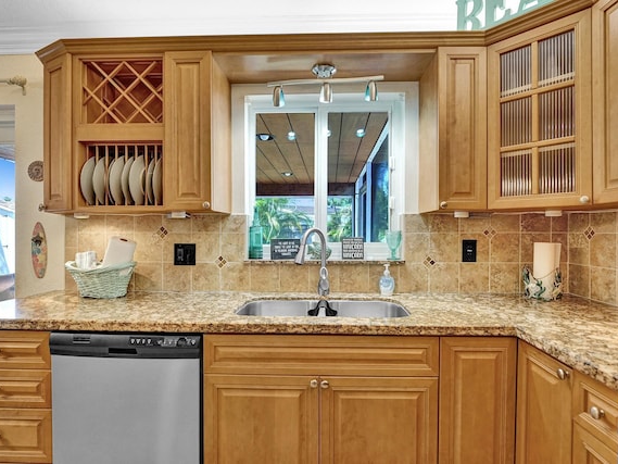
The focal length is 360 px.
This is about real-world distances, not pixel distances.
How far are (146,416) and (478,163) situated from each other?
1836mm

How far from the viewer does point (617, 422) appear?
0.92 metres

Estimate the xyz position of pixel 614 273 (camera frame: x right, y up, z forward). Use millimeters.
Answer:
(1441, -195, 1686)

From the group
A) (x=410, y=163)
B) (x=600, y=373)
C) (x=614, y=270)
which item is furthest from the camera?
(x=410, y=163)

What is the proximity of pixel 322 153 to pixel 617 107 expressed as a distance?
1.41 m

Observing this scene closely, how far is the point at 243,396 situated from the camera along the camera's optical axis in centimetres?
146

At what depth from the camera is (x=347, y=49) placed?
5.84 ft

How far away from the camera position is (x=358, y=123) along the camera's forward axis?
7.48 feet

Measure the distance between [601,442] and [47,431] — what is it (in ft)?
6.47

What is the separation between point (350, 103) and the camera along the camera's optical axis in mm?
2231

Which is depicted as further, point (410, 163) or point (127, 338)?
point (410, 163)

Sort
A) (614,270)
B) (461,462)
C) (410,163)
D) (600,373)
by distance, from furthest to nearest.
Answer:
(410,163), (614,270), (461,462), (600,373)

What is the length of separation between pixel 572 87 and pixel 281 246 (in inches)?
62.6

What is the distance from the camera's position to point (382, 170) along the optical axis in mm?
2267

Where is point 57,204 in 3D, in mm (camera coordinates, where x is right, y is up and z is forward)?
(-1295, 140, 1901)

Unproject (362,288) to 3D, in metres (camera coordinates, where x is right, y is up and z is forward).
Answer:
(0.31, -0.33, 2.10)

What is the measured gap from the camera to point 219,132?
6.42 ft

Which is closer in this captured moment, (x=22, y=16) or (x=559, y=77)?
(x=559, y=77)

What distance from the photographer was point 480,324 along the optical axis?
140 centimetres

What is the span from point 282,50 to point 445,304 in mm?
1483

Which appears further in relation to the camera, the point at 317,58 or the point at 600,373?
the point at 317,58

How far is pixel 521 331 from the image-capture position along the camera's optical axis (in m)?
1.33

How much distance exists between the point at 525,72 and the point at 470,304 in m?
1.11
